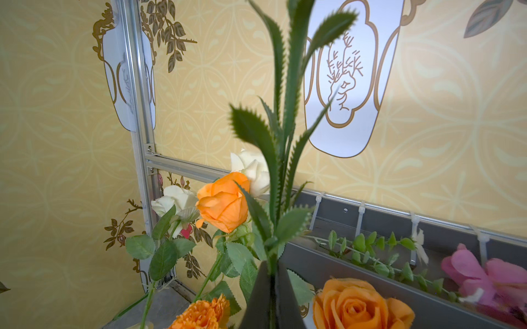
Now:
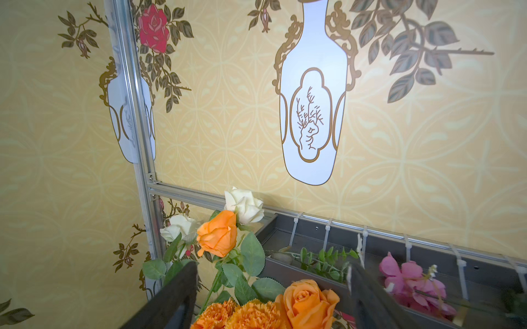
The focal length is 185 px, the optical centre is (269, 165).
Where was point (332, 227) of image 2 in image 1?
[367, 209]
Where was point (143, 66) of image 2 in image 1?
[145, 17]
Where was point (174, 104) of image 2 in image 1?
[177, 62]
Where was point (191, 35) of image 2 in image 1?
out of view
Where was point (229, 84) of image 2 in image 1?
[242, 31]
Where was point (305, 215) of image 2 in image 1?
[329, 195]
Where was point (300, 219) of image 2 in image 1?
[324, 198]
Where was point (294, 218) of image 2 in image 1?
[317, 196]
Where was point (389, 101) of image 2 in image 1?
[467, 35]
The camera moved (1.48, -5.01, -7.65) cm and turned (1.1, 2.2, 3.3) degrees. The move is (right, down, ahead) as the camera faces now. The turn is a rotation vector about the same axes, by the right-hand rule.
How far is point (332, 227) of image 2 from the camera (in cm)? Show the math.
Match in image 1: (367, 209)
Lens distortion: small
Corrected for the turn = (367, 209) rotated by (-1.1, -2.2, -3.3) degrees = (361, 206)
Disparity in x = 361 - 332 = 29 px
Pixels from centre = 361 - 269 = 92 px
Depth = (focal length * move right - pixels from centre * move ahead) / disparity = (185 * 1.48 - 92 * (-7.65)) / 29 = (273.8 - (-703.8)) / 29 = 977.6 / 29 = 33.7 cm
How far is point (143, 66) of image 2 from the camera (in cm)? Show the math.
Match in image 1: (145, 17)
Lens distortion: small, but non-square pixels can throw off triangulation
Estimated depth ≈ 53.7 cm
